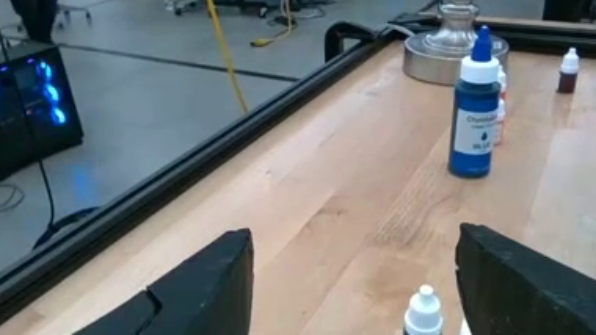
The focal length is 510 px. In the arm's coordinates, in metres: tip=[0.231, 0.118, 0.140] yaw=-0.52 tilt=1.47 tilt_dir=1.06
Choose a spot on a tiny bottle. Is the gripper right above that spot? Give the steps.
Tiny bottle: at (424, 331)
Spot straight below the gripper: below the picture
Error right in the picture ≈ 0.039 m
Error up in the picture ≈ 0.086 m
Picture right, in the arm's axes = (cos(yaw), sin(yaw)) = (cos(-0.52), sin(-0.52)) = (0.868, -0.497)
Picture up, in the arm's axes = (-sin(yaw), cos(yaw)) = (0.497, 0.868)
Move = error right · picture right + error up · picture up = 0.039 · (0.868, -0.497) + 0.086 · (0.497, 0.868) = (0.077, 0.055) m
New position = tip + move = (0.231, 0.118) + (0.077, 0.055) = (0.308, 0.173) m
Distance to move = √(0.077² + 0.055²) = 0.095 m
Lined up (within 0.02 m)? 0.095 ≥ 0.02, so no
